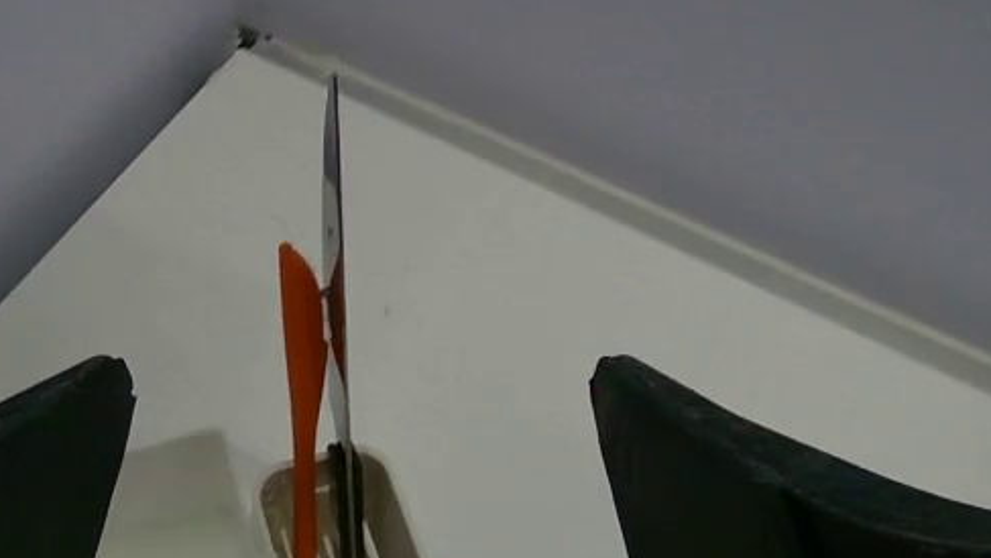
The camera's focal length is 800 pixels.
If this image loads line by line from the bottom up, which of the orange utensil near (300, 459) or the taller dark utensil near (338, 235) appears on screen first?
The orange utensil
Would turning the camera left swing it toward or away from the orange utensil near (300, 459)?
Toward
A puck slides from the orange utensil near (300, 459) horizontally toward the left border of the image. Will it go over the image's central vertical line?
No
